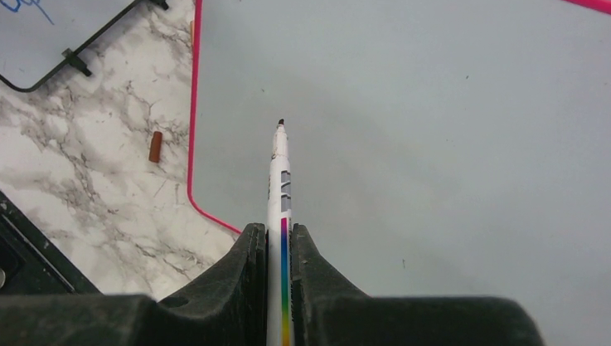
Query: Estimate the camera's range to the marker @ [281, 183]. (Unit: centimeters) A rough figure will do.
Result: Approx. 16 cm
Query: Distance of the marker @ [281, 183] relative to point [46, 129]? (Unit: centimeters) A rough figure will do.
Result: Approx. 48 cm
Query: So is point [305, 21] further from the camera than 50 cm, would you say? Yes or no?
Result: No
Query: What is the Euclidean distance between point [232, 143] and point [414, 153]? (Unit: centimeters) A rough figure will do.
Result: Approx. 16 cm
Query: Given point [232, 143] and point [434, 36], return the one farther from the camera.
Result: Point [232, 143]
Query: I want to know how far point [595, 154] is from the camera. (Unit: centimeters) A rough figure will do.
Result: Approx. 23 cm
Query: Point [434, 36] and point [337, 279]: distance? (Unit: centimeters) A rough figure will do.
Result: Approx. 19 cm
